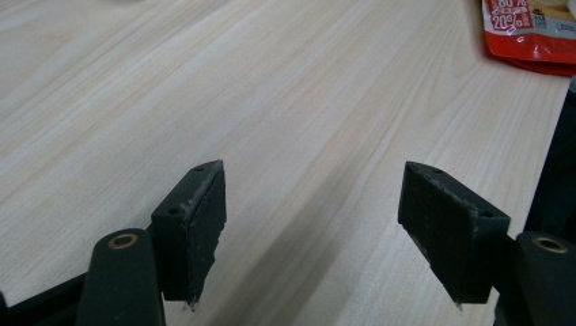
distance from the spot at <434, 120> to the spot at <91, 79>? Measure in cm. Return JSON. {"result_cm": 17.9}
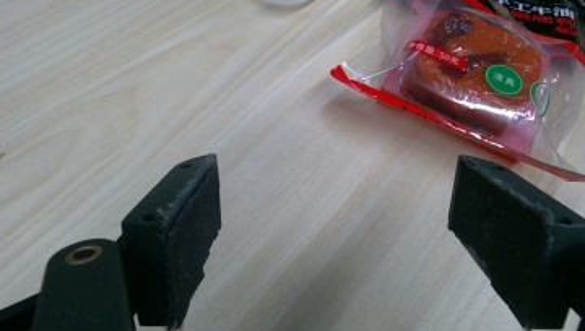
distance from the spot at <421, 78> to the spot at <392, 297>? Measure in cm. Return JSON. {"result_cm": 9.8}
